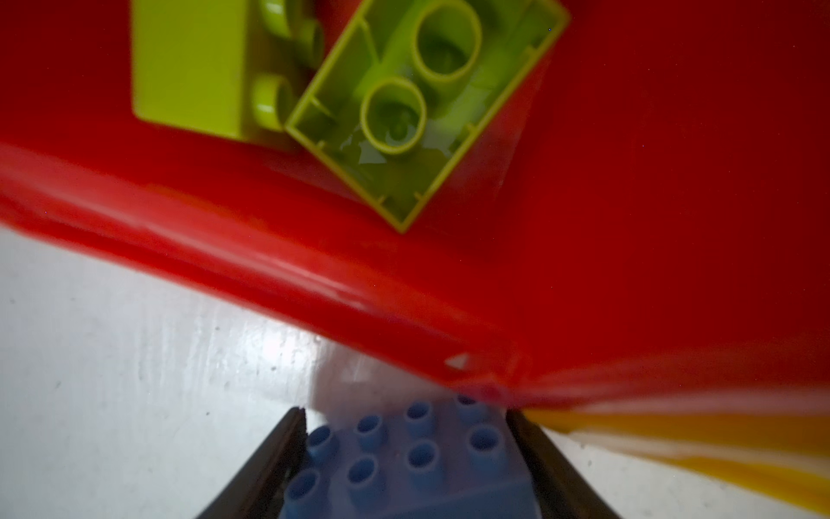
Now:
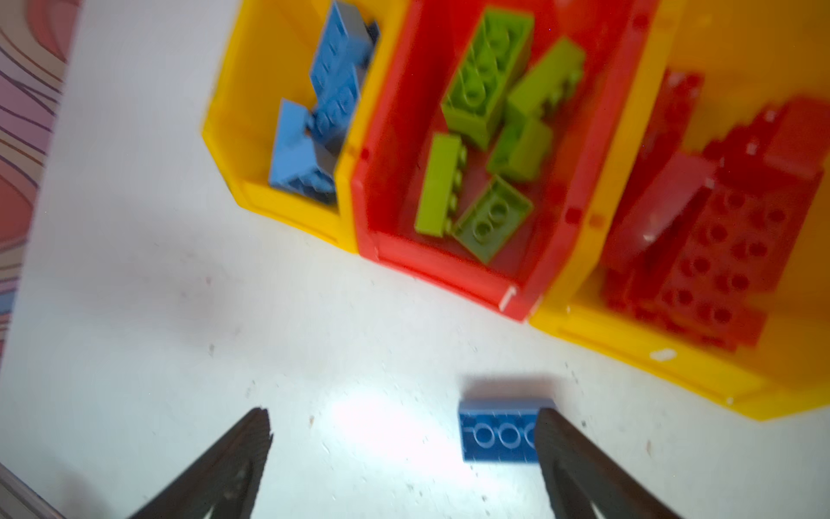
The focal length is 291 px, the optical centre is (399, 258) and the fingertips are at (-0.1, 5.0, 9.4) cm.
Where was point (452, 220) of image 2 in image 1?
[297, 85]
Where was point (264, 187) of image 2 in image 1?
out of view
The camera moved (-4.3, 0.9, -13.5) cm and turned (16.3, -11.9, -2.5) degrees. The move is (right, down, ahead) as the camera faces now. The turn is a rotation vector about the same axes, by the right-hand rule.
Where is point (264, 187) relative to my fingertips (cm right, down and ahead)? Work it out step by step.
Same point in image 1: out of view, so can't triangulate
Depth ≈ 22.7 cm
Right of the camera ≈ -10.5 cm
Down from the camera ≈ -5.1 cm
From the fingertips = (right, down, depth) − fingertips = (-10.5, -5.1, 22.7) − (-0.1, 5.0, 9.4) = (-10.4, -10.1, 13.3) cm
If I closed now, would that point be between the fingertips? no
